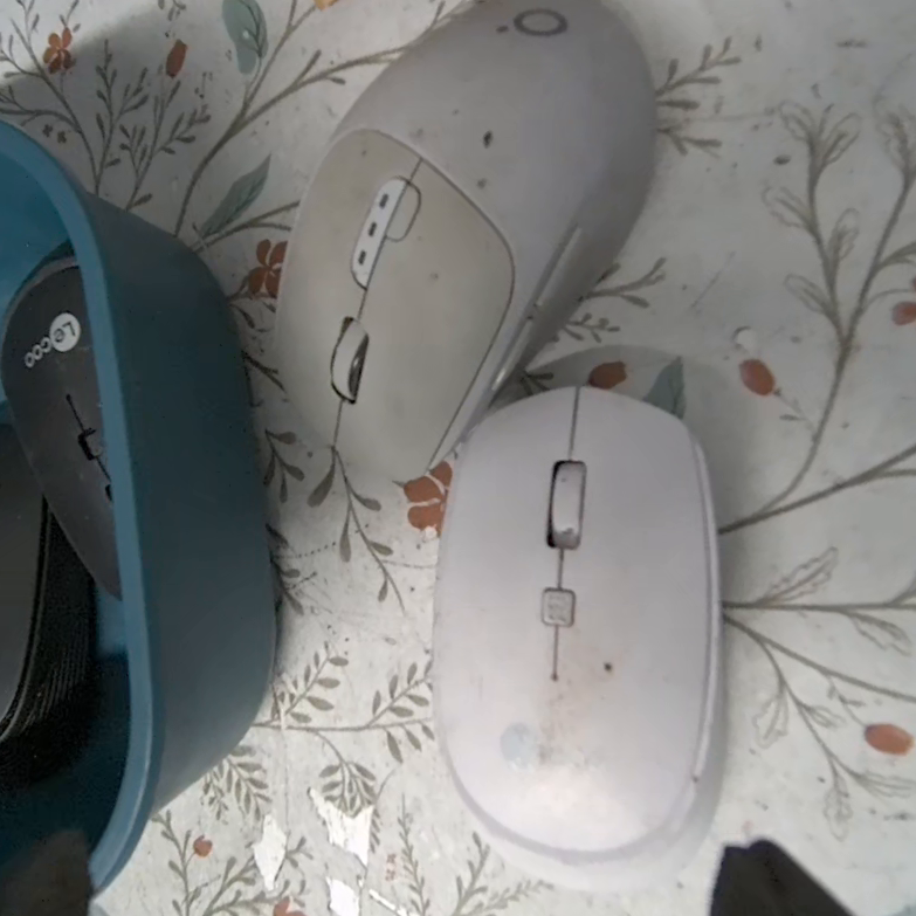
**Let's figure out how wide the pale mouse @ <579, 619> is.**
5.6 cm

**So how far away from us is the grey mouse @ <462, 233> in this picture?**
15.3 cm

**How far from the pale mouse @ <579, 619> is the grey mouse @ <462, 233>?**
7.3 cm

